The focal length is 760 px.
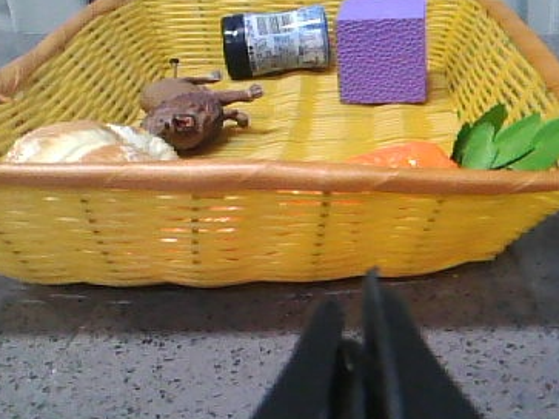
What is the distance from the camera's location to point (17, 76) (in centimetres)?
43.2

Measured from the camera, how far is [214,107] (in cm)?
44.7

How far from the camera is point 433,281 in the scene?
0.322 m

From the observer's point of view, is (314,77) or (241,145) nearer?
(241,145)

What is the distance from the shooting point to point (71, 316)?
0.317 metres

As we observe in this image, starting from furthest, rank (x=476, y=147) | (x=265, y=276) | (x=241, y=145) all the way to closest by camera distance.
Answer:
(x=241, y=145) > (x=476, y=147) > (x=265, y=276)

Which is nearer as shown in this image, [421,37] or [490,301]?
[490,301]

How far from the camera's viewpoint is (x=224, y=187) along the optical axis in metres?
0.256

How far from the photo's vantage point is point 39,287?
33.8 cm

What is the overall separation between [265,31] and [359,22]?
0.314 feet

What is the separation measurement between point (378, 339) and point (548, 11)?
2.328 feet

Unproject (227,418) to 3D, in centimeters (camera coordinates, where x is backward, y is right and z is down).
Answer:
(-25.7, -1.7, 6.7)

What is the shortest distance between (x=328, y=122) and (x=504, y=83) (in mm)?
125

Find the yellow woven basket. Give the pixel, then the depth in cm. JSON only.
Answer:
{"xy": [242, 214], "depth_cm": 26.8}

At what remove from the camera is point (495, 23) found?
475mm

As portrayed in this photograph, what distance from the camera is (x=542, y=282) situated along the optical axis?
317 mm

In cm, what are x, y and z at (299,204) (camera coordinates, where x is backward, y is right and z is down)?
(-26.3, 0.7, -0.2)

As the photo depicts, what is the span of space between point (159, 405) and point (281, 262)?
2.61 inches
